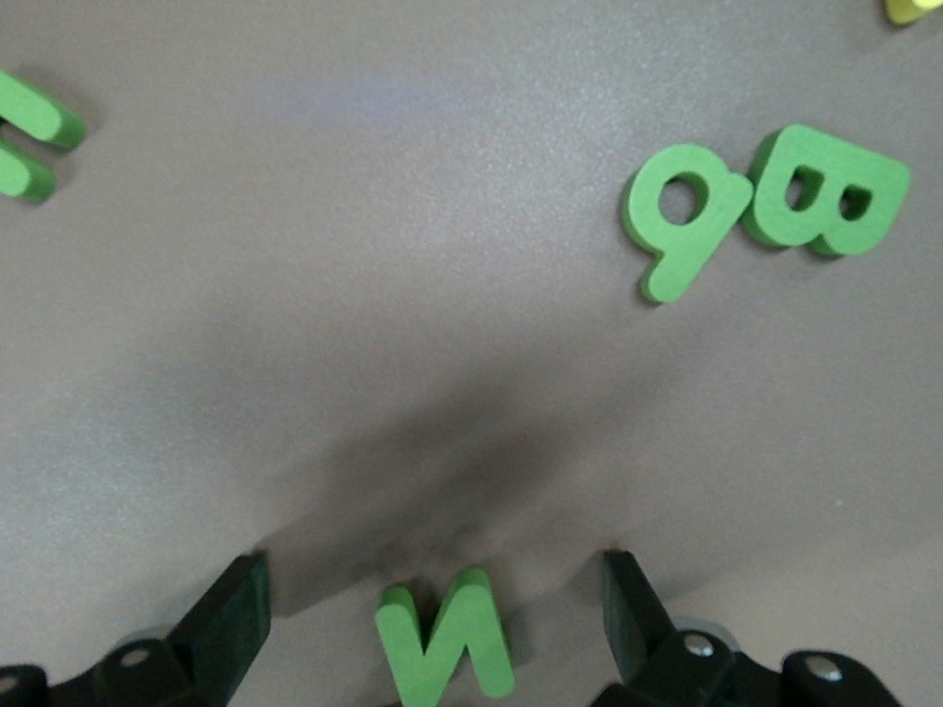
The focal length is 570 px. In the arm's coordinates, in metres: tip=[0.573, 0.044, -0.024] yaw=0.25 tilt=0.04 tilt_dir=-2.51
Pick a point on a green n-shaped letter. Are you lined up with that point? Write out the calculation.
Green n-shaped letter: at (466, 622)
Spot straight below the gripper: (436, 563)
Offset right in the image ≈ 0.009 m
Offset up in the image ≈ -0.003 m
Image right, in the arm's axes = (cos(yaw), sin(yaw)) = (cos(0.25), sin(0.25)) = (0.969, 0.247)
Image up, in the arm's axes = (-sin(yaw), cos(yaw)) = (-0.247, 0.969)
Move = offset right * image right + offset up * image up = 0.009 * (0.969, 0.247) + (-0.003) * (-0.247, 0.969) = (0.009, -0.001) m
New position = tip + move = (0.573, 0.044) + (0.009, -0.001) = (0.582, 0.043) m
Length of the move = sqrt(0.009^2 + (-0.001)^2) = 0.009 m
Lined up (within 0.02 m)? 0.009 < 0.02, so yes
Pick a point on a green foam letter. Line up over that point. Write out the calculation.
Green foam letter: at (682, 246)
Spot straight below the gripper: (436, 563)
Offset right in the image ≈ 0.059 m
Offset up in the image ≈ 0.088 m
Image right, in the arm's axes = (cos(yaw), sin(yaw)) = (cos(0.25), sin(0.25)) = (0.969, 0.247)
Image up, in the arm's axes = (-sin(yaw), cos(yaw)) = (-0.247, 0.969)
Move = offset right * image right + offset up * image up = 0.059 * (0.969, 0.247) + 0.088 * (-0.247, 0.969) = (0.035, 0.100) m
New position = tip + move = (0.573, 0.044) + (0.035, 0.100) = (0.608, 0.144) m
Length of the move = sqrt(0.035^2 + 0.100^2) = 0.106 m
Already lined up (within 0.02 m)? 0.106 >= 0.02, so no
